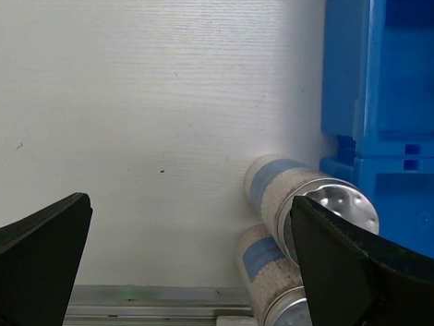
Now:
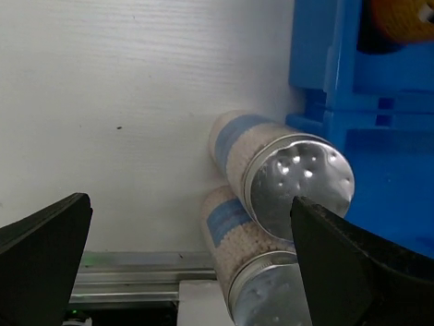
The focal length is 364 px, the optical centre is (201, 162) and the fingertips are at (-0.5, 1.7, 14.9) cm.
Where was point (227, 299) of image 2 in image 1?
out of view
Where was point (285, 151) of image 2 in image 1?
[314, 194]
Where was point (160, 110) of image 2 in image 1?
[199, 155]
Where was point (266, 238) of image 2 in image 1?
[297, 273]
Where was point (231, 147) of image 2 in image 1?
[265, 189]
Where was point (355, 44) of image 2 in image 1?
[379, 97]
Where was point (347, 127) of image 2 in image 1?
[377, 171]
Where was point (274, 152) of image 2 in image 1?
[304, 195]
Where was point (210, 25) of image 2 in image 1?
[243, 79]
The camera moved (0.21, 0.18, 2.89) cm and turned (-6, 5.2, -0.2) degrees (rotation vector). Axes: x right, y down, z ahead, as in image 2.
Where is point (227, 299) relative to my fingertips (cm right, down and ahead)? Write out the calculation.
In image 1: out of view, so can't triangulate
Estimated depth ≈ 21.5 cm
Right of the camera = (x − centre x) × depth / focal length = (227 − 201) × 21.5 / 364 = 1.5 cm
Down from the camera = (y − centre y) × depth / focal length = (299 − 162) × 21.5 / 364 = 8.1 cm
From the fingertips = (right, down, depth) − fingertips = (1.5, 8.1, 21.5) − (-0.5, 1.7, 14.9) = (2.0, 6.4, 6.6) cm
Would the fingertips close on that exact spot? no
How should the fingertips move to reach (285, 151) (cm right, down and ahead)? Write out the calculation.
In image 1: (314, 194)
Lens distortion: small
With the camera's turn undone = (314, 194) rotated by (6, -5.2, 0.2) degrees = (278, 156)
Disparity in x = 278 − 285 = -7 px, too small to triangulate
Estimated depth ≈ 18.7 cm
Right of the camera = (x − centre x) × depth / focal length = (285 − 201) × 18.7 / 364 = 4.3 cm
Down from the camera = (y − centre y) × depth / focal length = (151 − 162) × 18.7 / 364 = -0.6 cm
From the fingertips = (right, down, depth) − fingertips = (4.3, -0.6, 18.7) − (-0.5, 1.7, 14.9) = (4.8, -2.3, 3.8) cm
Would the fingertips close on that exact spot? no
